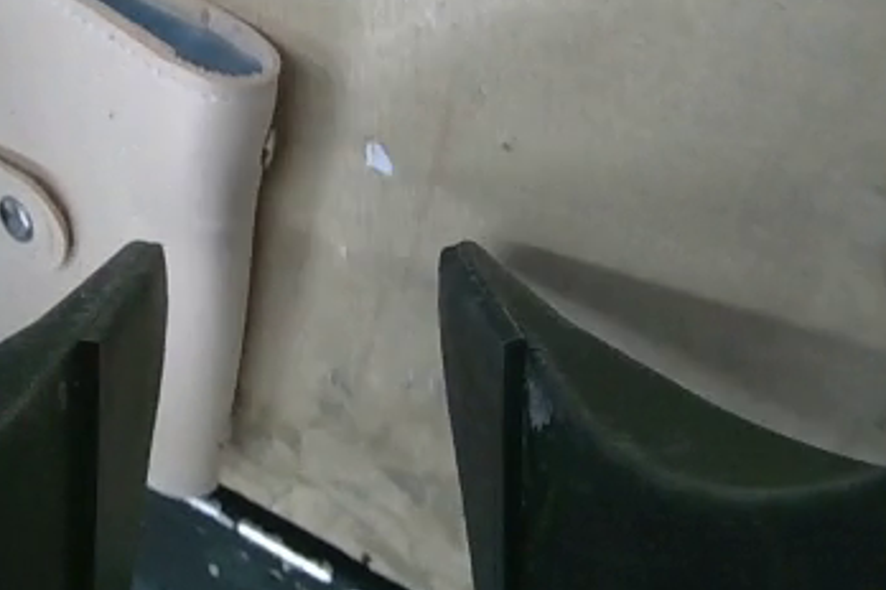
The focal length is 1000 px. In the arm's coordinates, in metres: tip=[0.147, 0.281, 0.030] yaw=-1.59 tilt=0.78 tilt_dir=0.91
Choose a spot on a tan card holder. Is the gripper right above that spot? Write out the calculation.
Tan card holder: pixel (103, 120)
Spot straight below the gripper: (385, 208)
Error right in the image ≈ -0.043 m
Error up in the image ≈ 0.012 m
Image right, in the arm's axes = (cos(yaw), sin(yaw)) = (cos(-1.59), sin(-1.59)) = (-0.019, -1.000)
Image up, in the arm's axes = (-sin(yaw), cos(yaw)) = (1.000, -0.019)
Move = error right × image right + error up × image up = -0.043 × (-0.019, -1.000) + 0.012 × (1.000, -0.019) = (0.013, 0.043) m
Goal = tip + move = (0.147, 0.281) + (0.013, 0.043) = (0.160, 0.324) m
Length of the move = √(0.013² + 0.043²) = 0.045 m
Lined up (within 0.02 m)? 0.045 ≥ 0.02, so no
